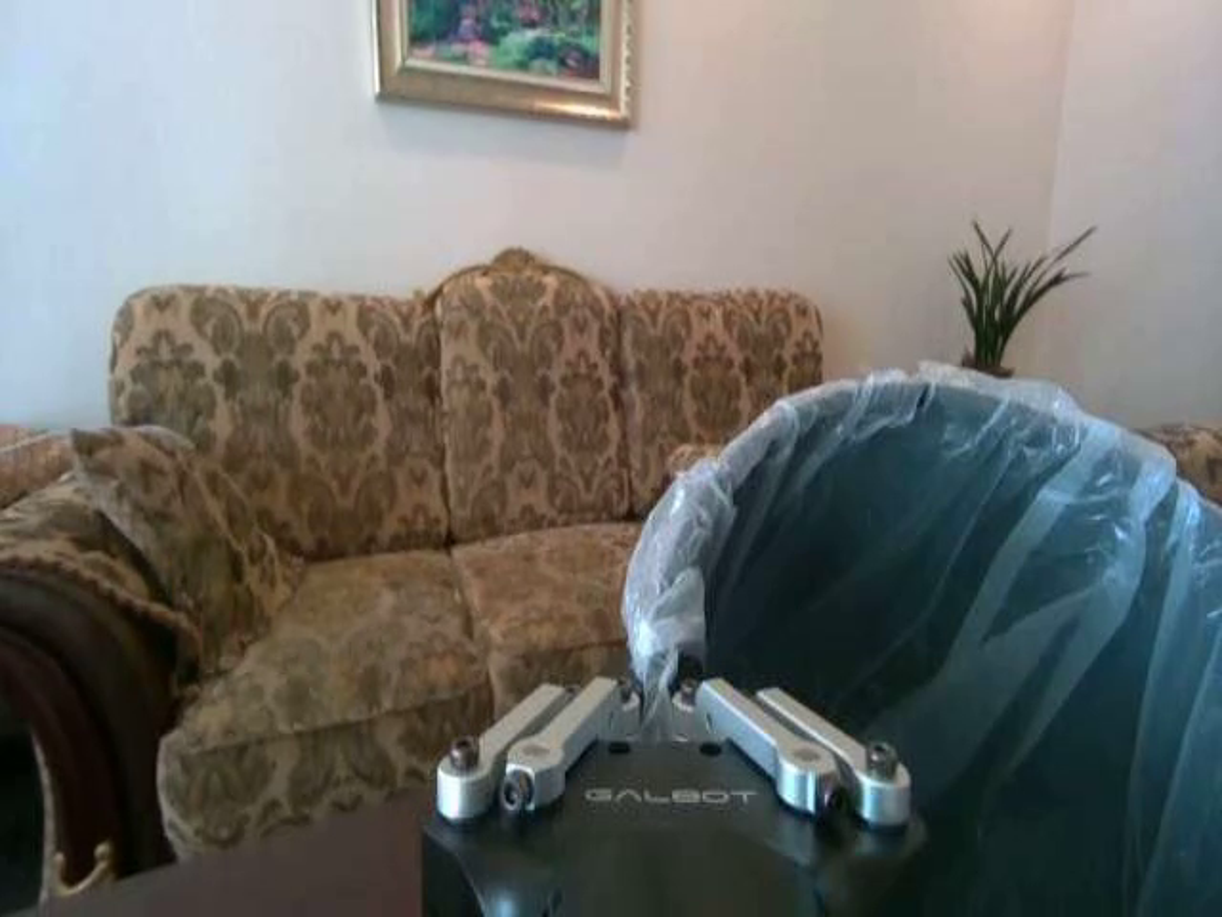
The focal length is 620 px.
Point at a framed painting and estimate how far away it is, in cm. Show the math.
Location: (548, 58)
Edges: (379, 63), (631, 63)
Size in pixels = 631 - 379 = 252 px
Actual size ≈ 78.6 cm
Depth = focal length × actual size / size in pixels = 620 × 78.6 / 252 = 193.4 cm
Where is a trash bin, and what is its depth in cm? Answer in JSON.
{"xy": [974, 572], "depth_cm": 25.1}
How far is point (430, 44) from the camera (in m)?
1.835
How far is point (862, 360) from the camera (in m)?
2.379
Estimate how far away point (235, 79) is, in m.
1.684
